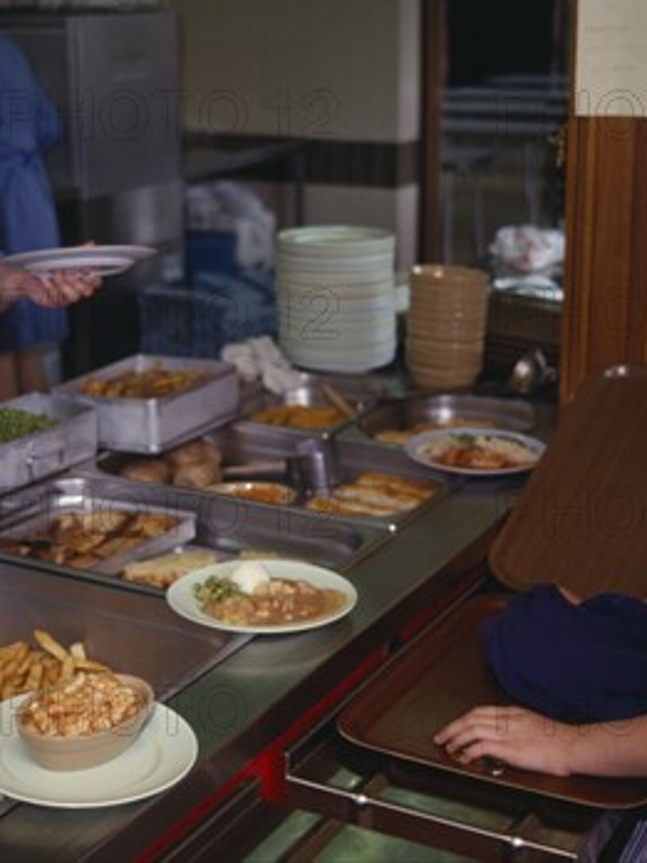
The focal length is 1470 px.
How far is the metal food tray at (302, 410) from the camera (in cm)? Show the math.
Edges: (256, 410), (356, 418)
True span: about 19.7 cm
Span in pixels = sqrt((356 - 256)^2 + (418 - 410)^2) = 100 px
Distance from the camera = focal length * true span / span in pixels = 1470 * 19.7 / 100 = 289.6 cm
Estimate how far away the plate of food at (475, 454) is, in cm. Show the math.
Edges: (404, 447), (543, 456)
True span: about 24.3 cm
Span in pixels = sqrt((543 - 404)^2 + (456 - 447)^2) = 139 px
Distance from the camera = focal length * true span / span in pixels = 1470 * 24.3 / 139 = 257.0 cm
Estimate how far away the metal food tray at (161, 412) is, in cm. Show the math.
Edges: (97, 436), (239, 376)
True span: about 26.8 cm
Span in pixels = sqrt((239 - 97)^2 + (436 - 376)^2) = 154 px
Distance from the camera = focal length * true span / span in pixels = 1470 * 26.8 / 154 = 255.8 cm
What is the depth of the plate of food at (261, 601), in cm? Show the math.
Edges: (165, 596), (357, 596)
True span: about 24.7 cm
Span in pixels = 357 - 165 = 192 px
Distance from the camera = focal length * true span / span in pixels = 1470 * 24.7 / 192 = 189.1 cm
